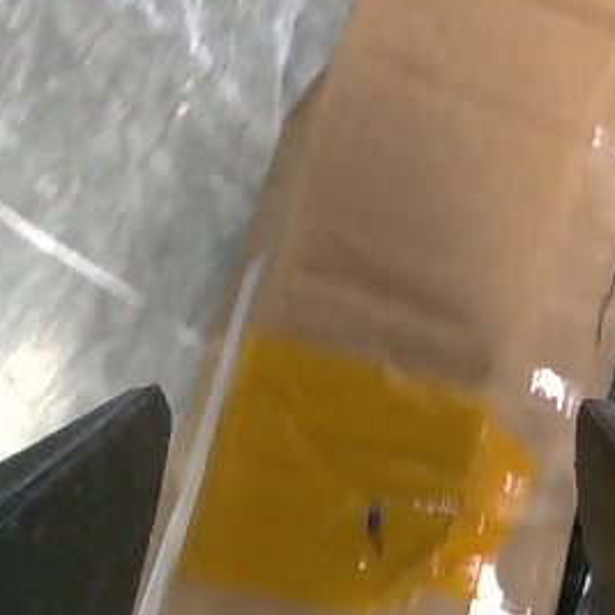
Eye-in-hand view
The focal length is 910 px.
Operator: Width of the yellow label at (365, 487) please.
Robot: The real width of the yellow label at (365, 487) is roughly 61 millimetres.
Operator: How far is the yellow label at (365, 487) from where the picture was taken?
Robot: The camera sees the yellow label at (365, 487) at a depth of 174 millimetres.
